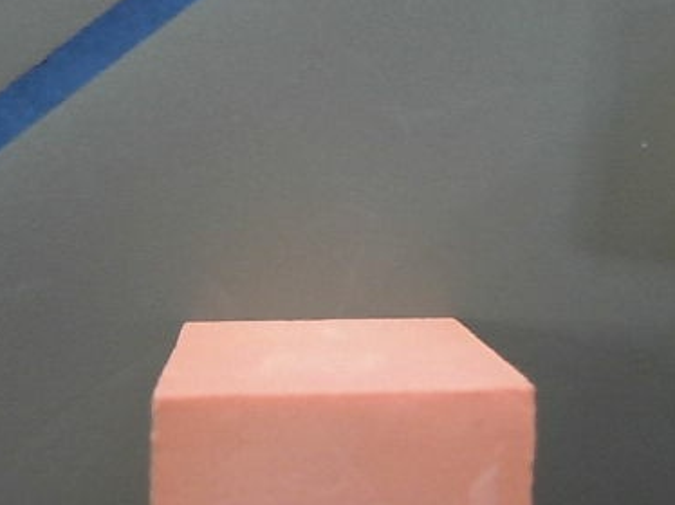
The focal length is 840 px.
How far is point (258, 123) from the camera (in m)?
0.187
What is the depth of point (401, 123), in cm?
19.1
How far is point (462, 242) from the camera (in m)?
0.193
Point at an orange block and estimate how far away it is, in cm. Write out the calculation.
Location: (342, 462)
Opposite edges: (152, 469), (531, 469)
Span in pixels = 531 − 152 = 379 px
Actual span ≈ 6.1 cm
Distance from the camera = focal length × actual span ÷ span in pixels = 840 × 6.1 ÷ 379 = 13.5 cm
